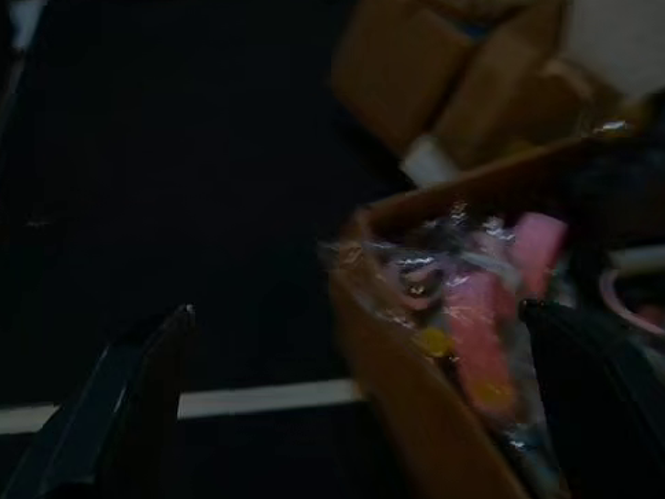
distance camera the spot at pixel [411, 292]
0.50 meters.
When you look at this picture and think about how far things are from the camera, which would you say is nearer, the spot at pixel [612, 131] or the spot at pixel [438, 160]?
The spot at pixel [612, 131].
What's the z-distance of the spot at pixel [346, 433] from the camera?
0.74 meters.
